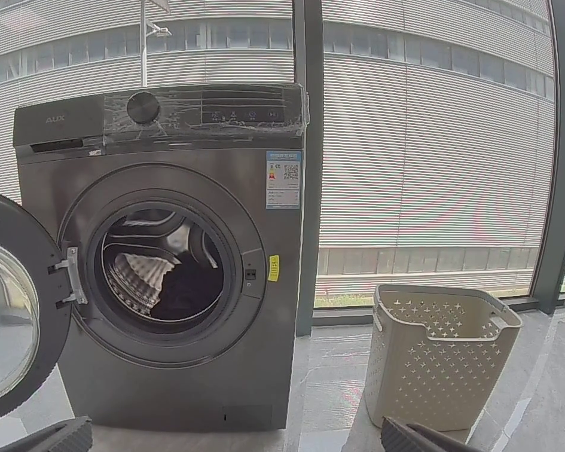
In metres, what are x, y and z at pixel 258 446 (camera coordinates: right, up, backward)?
(-0.044, -0.558, -0.672)

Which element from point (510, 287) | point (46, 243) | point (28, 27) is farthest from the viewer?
point (510, 287)

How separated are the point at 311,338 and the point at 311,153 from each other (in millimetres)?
720

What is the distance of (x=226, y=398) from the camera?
2.205 ft

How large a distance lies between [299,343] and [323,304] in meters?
0.24

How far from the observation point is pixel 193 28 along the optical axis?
108.7cm

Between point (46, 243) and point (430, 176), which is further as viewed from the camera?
point (430, 176)

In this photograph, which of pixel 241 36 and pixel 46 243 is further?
pixel 241 36

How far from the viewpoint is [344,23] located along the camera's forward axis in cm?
109.3

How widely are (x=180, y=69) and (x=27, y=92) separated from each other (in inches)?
26.68

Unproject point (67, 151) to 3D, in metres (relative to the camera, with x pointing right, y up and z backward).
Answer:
(-0.404, 0.155, -0.506)

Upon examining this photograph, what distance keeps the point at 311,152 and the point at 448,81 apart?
0.72 meters

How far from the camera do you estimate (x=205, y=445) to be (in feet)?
2.16

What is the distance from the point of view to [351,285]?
4.484 ft

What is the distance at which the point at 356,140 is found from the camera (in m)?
1.20

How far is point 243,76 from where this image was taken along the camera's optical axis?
1155 millimetres

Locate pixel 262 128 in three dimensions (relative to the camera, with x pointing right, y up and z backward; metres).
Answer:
(-0.034, 0.176, -0.556)

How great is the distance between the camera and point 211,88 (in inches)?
21.25

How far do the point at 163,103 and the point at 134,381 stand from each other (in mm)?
622

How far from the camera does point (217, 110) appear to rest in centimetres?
54.0

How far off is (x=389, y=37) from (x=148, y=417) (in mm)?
1532

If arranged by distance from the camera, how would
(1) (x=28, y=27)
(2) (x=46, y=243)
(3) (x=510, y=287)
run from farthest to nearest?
(3) (x=510, y=287) → (1) (x=28, y=27) → (2) (x=46, y=243)

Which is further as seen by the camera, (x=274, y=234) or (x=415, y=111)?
(x=415, y=111)
